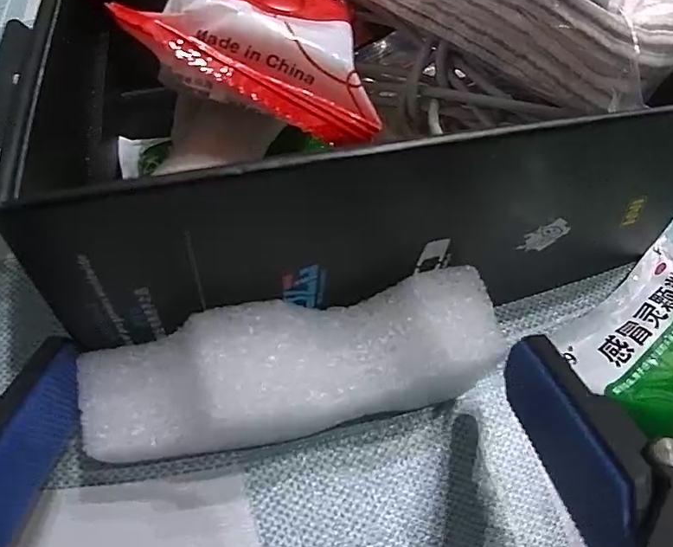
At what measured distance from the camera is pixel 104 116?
0.139 m

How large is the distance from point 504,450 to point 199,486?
0.077 meters

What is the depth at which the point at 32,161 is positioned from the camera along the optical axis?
0.078 m

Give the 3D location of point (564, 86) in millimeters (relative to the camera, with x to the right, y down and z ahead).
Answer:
(54, -41, 109)

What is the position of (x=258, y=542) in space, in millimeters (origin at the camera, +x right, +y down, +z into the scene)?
(-17, 64, 114)

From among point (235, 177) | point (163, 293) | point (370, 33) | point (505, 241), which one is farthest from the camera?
point (370, 33)

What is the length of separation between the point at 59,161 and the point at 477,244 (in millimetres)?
90

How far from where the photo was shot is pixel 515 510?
0.401 feet

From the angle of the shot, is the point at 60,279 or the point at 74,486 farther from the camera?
the point at 74,486

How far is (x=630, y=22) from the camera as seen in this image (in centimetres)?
9.5

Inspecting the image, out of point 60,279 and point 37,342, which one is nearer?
point 60,279

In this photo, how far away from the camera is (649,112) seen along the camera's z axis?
94 millimetres

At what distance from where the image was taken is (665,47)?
0.098 m

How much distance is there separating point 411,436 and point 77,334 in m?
0.084

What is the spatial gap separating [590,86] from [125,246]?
0.334ft

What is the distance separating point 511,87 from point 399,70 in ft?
0.117

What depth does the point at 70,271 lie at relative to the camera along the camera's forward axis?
8.3 cm

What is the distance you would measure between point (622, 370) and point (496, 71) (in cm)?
9.1

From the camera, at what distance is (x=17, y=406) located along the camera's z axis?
3.23 inches

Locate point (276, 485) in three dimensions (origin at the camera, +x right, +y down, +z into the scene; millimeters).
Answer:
(-14, 52, 122)

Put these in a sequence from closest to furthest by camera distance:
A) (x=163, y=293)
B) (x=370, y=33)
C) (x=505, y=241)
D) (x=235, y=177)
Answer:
(x=235, y=177)
(x=163, y=293)
(x=505, y=241)
(x=370, y=33)

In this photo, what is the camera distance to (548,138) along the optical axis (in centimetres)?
9.0

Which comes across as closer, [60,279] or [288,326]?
[60,279]
